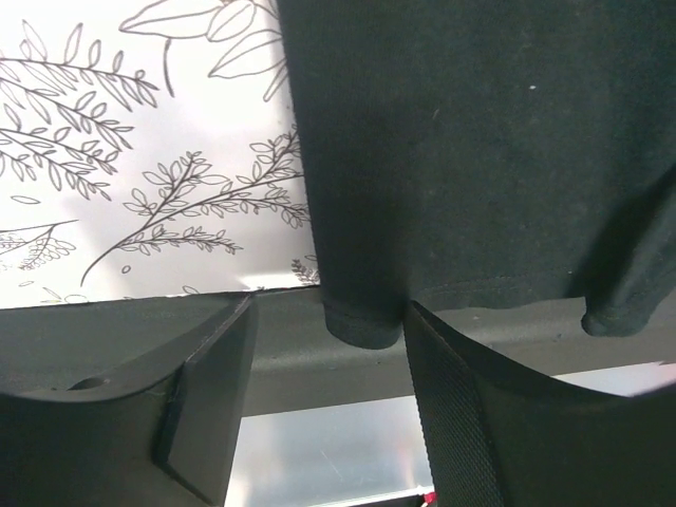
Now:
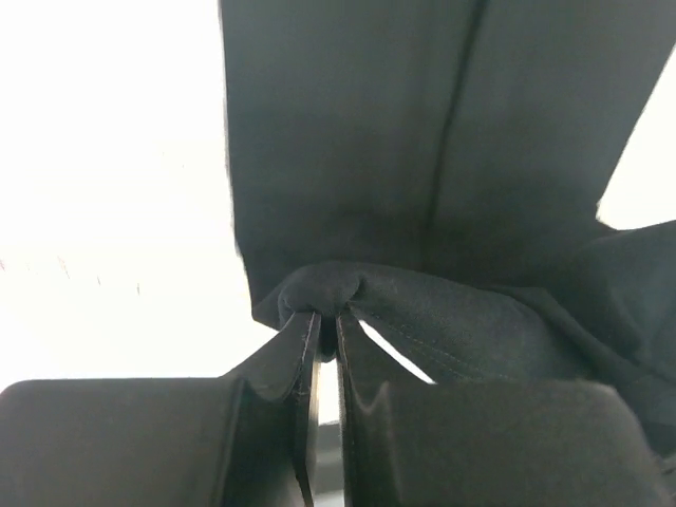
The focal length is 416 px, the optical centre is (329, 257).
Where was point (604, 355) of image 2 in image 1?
out of view
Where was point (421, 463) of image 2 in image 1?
on the gripper
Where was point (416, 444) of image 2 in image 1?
on the gripper
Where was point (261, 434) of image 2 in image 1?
on the gripper
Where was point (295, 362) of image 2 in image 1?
on the gripper
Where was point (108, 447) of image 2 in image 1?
on the gripper
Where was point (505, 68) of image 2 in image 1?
out of view
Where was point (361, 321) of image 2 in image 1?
moved
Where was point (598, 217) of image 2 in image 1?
out of view
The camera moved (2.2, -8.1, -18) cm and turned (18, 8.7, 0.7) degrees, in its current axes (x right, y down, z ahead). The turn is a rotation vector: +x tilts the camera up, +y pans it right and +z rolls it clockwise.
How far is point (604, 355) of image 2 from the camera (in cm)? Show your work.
Same point in image 1: out of view, so can't triangulate
Estimated depth ≈ 20.3 cm
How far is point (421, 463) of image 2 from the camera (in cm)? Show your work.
Same point in image 1: it moves with the camera, so can't triangulate
Estimated depth ≈ 3.3 cm
